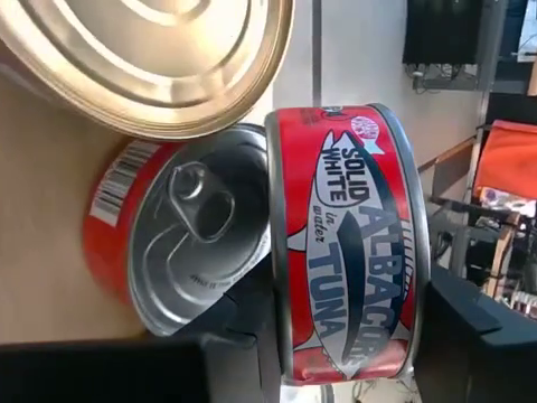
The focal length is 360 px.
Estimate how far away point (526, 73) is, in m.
2.469
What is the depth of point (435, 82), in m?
2.709
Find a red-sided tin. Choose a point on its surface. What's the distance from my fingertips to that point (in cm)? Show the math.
Where the fingertips would meet: pixel (348, 263), depth ~ 10.9 cm
Red-sided tin: pixel (347, 208), depth ~ 7.8 cm
Forward = object depth - fingertip depth = 7.8 - 10.9 = -3.1 cm
Right of the fingertips ~ -0.3 cm
Down from the fingertips ~ -1.7 cm
Distance = sqrt(forward**2 + right**2 + down**2) = sqrt((-3.1)**2 + (-0.3)**2 + (-1.7)**2) = 3.5 cm
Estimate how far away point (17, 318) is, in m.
0.114
